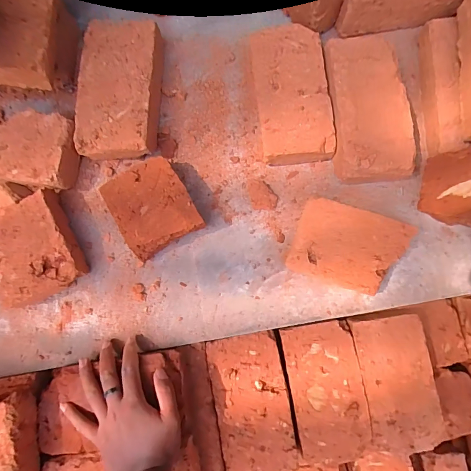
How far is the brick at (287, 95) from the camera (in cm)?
51.9
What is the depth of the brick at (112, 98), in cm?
52.8
